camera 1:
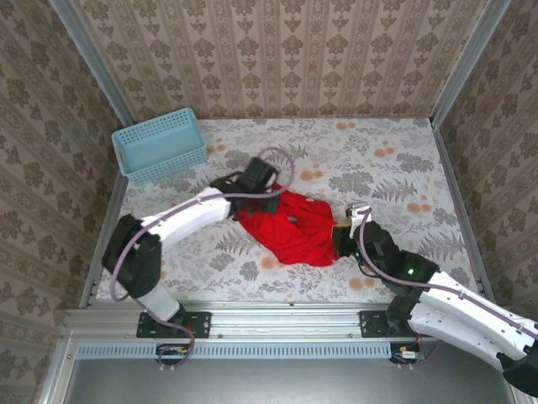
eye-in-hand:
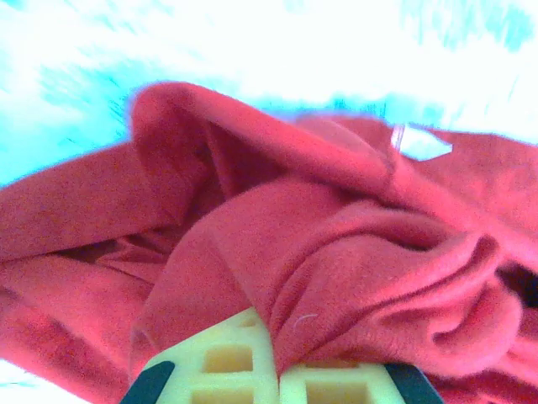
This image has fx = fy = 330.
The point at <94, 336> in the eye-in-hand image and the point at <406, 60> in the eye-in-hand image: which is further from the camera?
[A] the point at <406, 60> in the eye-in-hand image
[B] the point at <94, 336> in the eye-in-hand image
A
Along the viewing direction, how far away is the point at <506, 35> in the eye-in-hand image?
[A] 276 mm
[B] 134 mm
A
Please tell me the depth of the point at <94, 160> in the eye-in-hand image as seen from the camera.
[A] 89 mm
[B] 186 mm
B
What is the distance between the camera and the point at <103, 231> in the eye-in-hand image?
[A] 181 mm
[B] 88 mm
A
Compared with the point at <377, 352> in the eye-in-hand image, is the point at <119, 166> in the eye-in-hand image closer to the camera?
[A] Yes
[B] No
B
